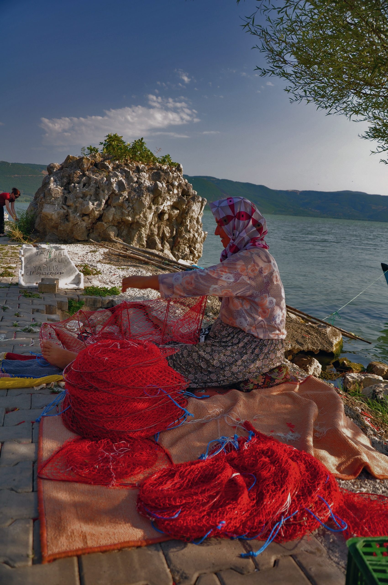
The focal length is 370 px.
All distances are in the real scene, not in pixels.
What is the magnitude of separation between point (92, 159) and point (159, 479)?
13466 mm

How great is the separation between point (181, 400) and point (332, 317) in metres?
8.27

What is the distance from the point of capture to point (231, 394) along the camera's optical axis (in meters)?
3.25

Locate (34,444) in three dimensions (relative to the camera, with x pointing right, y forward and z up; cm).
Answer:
(-107, 250, -101)

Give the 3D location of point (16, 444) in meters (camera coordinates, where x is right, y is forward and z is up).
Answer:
(-1.17, 2.47, -1.01)

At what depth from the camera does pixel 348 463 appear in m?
2.59

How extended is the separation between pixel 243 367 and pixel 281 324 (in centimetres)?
51

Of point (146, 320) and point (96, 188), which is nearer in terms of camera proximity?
point (146, 320)

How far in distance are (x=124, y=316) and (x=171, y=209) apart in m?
11.2

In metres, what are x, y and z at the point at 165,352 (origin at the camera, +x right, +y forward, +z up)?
(-0.24, 3.17, -0.51)

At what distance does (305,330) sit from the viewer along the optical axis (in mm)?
7645

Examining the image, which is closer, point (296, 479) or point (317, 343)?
point (296, 479)

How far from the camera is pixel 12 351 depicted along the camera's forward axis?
13.3ft

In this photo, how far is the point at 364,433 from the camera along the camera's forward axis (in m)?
3.21

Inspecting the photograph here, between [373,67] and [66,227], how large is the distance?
10620mm

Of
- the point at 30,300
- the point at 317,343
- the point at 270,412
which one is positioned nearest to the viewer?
the point at 270,412

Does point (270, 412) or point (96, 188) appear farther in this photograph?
point (96, 188)

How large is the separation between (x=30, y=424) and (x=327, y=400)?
245 cm

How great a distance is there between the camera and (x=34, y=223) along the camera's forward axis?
1366 cm

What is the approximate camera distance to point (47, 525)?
181 centimetres

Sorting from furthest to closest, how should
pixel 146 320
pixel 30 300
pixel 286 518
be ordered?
pixel 30 300 → pixel 146 320 → pixel 286 518

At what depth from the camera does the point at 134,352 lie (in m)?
2.74

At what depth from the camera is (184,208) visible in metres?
15.1
